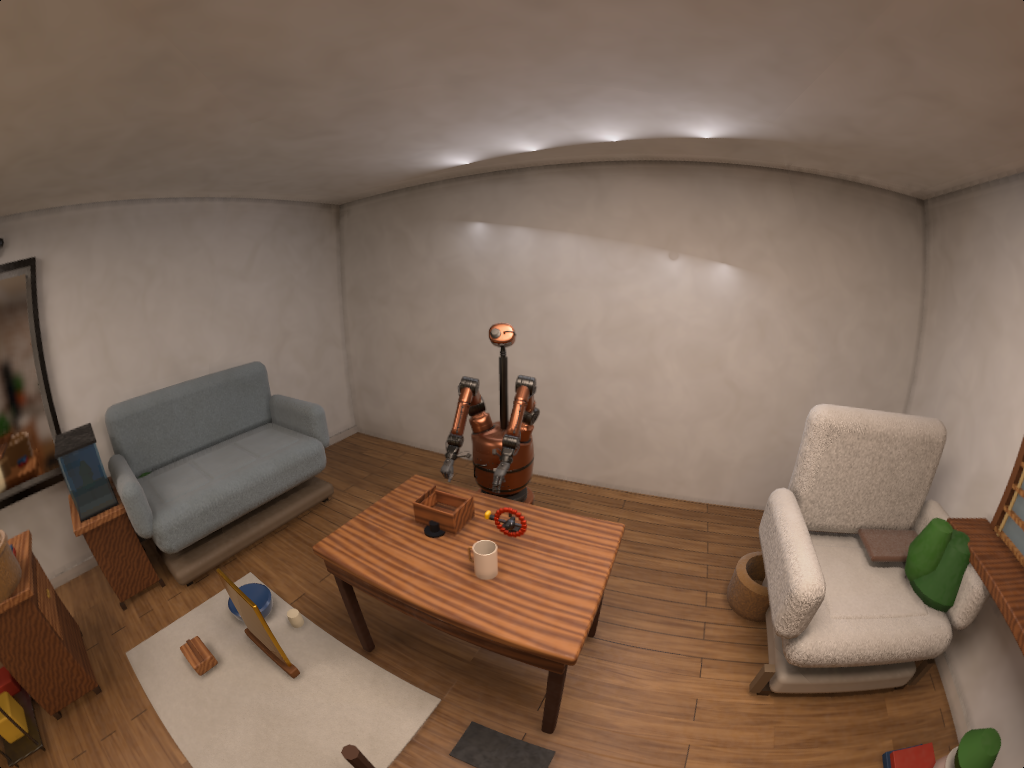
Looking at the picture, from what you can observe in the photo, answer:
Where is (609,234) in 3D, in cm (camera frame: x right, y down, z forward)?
(77.7, -119.2, 285.1)

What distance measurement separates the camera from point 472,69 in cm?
130.1

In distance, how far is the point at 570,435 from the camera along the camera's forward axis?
11.324 ft

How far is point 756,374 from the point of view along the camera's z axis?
2.624 m

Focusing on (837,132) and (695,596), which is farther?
(695,596)

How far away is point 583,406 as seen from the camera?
3.328m

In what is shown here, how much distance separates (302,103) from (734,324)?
10.420 ft

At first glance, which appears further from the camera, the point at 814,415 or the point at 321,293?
the point at 321,293

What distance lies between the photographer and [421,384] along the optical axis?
13.229 feet

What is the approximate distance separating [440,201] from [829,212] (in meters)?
3.426

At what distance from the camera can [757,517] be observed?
8.968ft

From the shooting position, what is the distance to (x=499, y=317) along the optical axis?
11.314ft

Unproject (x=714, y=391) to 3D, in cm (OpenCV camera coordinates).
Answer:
(162.8, 6.0, 280.8)

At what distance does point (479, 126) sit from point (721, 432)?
2906 millimetres

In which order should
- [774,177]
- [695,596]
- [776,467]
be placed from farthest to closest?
1. [776,467]
2. [774,177]
3. [695,596]

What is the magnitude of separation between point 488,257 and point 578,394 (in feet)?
4.795

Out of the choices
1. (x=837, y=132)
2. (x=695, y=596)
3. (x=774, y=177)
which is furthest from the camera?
(x=774, y=177)

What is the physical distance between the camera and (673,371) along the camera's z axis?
9.575 ft

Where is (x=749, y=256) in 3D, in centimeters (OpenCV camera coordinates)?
(179.9, -96.6, 242.8)

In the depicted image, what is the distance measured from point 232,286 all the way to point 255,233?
0.584 m

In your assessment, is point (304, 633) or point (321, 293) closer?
point (304, 633)

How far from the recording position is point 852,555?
4.633 ft

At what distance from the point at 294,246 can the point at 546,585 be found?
13.010 ft
